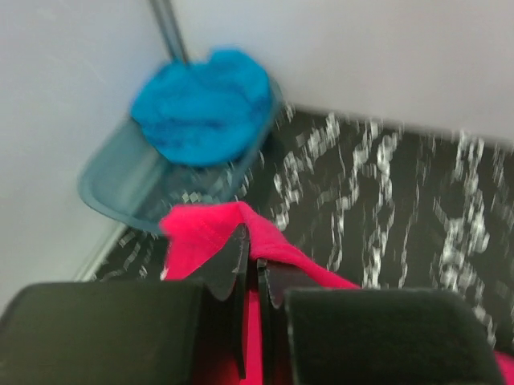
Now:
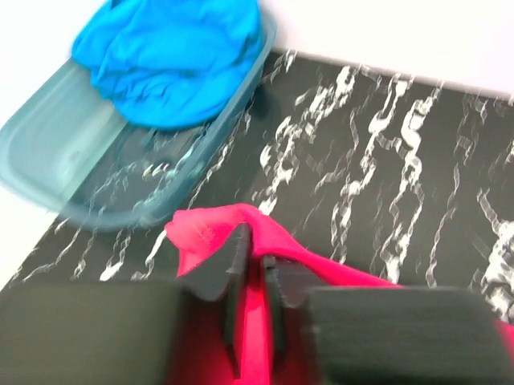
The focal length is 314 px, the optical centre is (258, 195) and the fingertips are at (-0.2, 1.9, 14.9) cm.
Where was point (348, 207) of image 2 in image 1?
[341, 217]
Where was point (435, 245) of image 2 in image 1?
[405, 239]
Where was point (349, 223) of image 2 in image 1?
[343, 230]
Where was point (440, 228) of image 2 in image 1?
[409, 227]
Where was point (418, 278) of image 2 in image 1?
[395, 265]
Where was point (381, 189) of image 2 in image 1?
[364, 204]
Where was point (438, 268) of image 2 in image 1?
[409, 256]
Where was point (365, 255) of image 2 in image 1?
[357, 251]
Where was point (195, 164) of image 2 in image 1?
[225, 192]
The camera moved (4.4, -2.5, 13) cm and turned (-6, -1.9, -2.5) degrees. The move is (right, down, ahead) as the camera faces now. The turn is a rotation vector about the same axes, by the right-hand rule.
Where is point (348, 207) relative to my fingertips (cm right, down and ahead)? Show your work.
In image 1: (341, 217)
Lens distortion: small
Without the rotation = (341, 217) rotated by (6, 1.9, 2.5) degrees = (352, 188)
Parallax in y = 188 - 207 = -19 px
Pixels from centre = 188 - 195 = -7 px
Depth = (focal length × move down - pixels from centre × move ahead) / parallax = (314 × (-2.5) - (-7) × 13) / (-19) = (-785 - (-91)) / (-19) = -694 / (-19) = 36.5 cm
Right of the camera = (x - centre x) × depth / focal length = (348 - 258) × 36.5 / 314 = 10.5 cm
Down from the camera = (y - centre y) × depth / focal length = (207 - 195) × 36.5 / 314 = 1.4 cm
From the fingertips = (right, down, depth) - fingertips = (10.5, 1.4, 36.5) - (-0.2, 1.9, 14.9) = (10.7, -0.5, 21.6) cm
Would closing now pinch that exact spot? no
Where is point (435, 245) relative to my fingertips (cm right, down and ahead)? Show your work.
In image 1: (405, 239)
Lens distortion: small
Without the rotation = (405, 239) rotated by (6, 1.9, 2.5) degrees = (415, 213)
Parallax in y = 213 - 245 = -32 px
Pixels from centre = 213 - 195 = 18 px
Depth = (focal length × move down - pixels from centre × move ahead) / parallax = (314 × (-2.5) - 18 × 13) / (-32) = (-785 - 234) / (-32) = -1019 / (-32) = 31.8 cm
Right of the camera ≈ 18.1 cm
Down from the camera ≈ 5.1 cm
From the fingertips = (right, down, depth) - fingertips = (18.1, 5.1, 31.8) - (-0.2, 1.9, 14.9) = (18.3, 3.2, 16.9) cm
Would closing now pinch that exact spot? no
